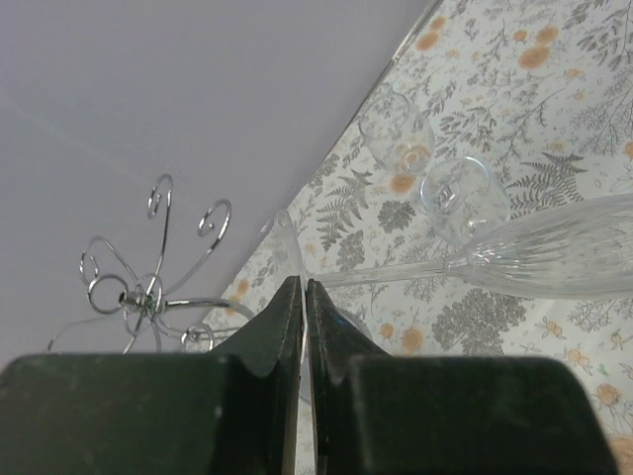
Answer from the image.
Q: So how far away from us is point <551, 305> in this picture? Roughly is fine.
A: 0.44 meters
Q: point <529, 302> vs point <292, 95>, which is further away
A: Point <292, 95>
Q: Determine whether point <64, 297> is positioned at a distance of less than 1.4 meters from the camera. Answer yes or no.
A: Yes
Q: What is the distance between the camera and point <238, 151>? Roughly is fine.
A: 0.66 meters
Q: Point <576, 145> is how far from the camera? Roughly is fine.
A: 0.49 meters
